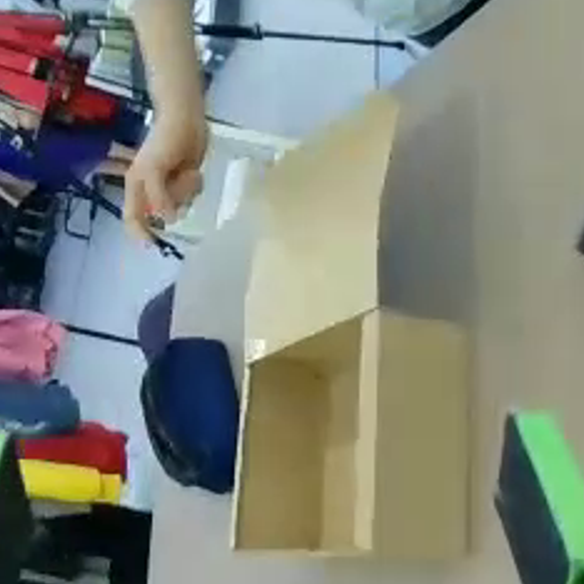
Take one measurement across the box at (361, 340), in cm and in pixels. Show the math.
Physical size: about 41.1 cm
Opposite edges: (349, 554), (376, 96)
Apparent size = sqrt((376 - 349)^2 + (554 - 96)^2) = 459 px
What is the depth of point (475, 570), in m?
0.600
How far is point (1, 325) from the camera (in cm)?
234.1
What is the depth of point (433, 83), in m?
0.834
